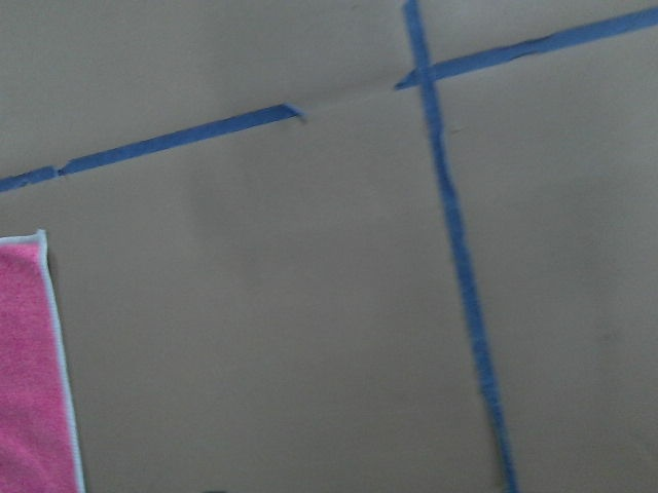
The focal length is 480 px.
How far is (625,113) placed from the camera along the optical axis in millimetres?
255

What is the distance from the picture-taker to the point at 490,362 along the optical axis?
27.2 cm

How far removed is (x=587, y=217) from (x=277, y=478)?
241 mm

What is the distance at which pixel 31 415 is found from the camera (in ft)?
1.103

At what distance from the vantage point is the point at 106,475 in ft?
1.071

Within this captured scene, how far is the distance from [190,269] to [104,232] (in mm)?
69

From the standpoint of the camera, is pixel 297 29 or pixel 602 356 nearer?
pixel 602 356

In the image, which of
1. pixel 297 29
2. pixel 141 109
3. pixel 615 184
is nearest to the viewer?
pixel 615 184

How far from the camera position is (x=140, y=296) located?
1.050ft

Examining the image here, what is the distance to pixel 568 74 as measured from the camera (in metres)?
0.260

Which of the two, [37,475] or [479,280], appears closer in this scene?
[479,280]

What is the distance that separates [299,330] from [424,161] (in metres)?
0.127

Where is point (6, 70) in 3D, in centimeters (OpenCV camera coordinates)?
(-23.5, -12.7, 34.3)

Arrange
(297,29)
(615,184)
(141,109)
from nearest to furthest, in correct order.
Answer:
1. (615,184)
2. (297,29)
3. (141,109)

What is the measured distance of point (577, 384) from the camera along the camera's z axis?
262 mm

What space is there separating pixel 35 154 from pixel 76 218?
0.188ft

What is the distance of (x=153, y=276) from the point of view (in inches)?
12.52

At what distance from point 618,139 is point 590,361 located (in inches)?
4.79

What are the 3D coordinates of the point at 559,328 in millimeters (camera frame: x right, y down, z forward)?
(127, 46, 264)

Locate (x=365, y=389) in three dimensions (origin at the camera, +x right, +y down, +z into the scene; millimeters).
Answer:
(21, 88, 288)

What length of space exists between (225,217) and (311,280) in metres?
0.069

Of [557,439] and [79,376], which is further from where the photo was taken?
[79,376]

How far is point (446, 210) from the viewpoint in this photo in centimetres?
27.6
